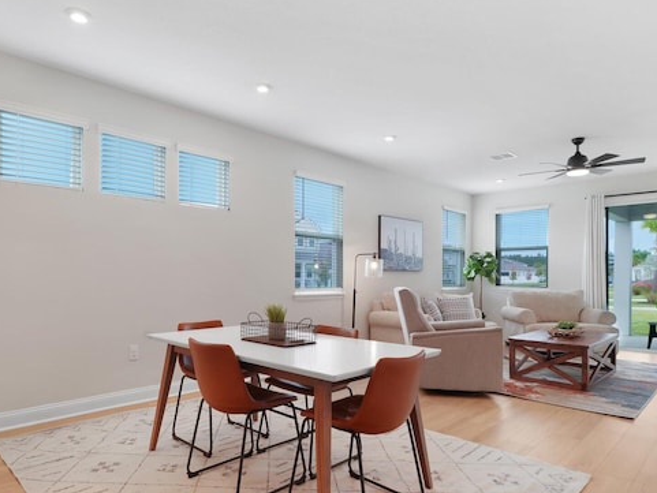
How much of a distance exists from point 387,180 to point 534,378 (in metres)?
3.32

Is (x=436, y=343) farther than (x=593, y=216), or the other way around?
(x=593, y=216)

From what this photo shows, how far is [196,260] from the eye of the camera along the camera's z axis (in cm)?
414

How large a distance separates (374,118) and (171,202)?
2.17 meters

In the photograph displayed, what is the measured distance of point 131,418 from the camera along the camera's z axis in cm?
322

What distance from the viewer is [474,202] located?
877 cm

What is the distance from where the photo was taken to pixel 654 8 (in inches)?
112

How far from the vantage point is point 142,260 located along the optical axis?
12.3 feet

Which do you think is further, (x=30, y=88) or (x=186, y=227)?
(x=186, y=227)

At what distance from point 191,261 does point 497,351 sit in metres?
3.03

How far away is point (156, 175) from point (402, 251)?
4.02m

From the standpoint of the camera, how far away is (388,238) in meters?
6.58

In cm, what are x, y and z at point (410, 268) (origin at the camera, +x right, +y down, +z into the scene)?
(126, 36, 703)

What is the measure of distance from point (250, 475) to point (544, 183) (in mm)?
7031

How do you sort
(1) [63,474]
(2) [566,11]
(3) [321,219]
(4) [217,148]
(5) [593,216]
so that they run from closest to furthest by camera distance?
(1) [63,474], (2) [566,11], (4) [217,148], (3) [321,219], (5) [593,216]

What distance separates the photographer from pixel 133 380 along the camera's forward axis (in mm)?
3638

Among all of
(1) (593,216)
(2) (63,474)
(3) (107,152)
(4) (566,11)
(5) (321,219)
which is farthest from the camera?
(1) (593,216)

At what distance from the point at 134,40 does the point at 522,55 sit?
2697mm

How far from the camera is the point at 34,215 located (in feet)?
10.3

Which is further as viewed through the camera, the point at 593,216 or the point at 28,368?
the point at 593,216

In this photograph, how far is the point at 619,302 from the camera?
7471 mm

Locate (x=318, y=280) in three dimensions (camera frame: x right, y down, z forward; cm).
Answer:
(-14, 44, 553)

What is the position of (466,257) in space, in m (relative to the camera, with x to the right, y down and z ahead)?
(2.58, 0.24, 8.61)
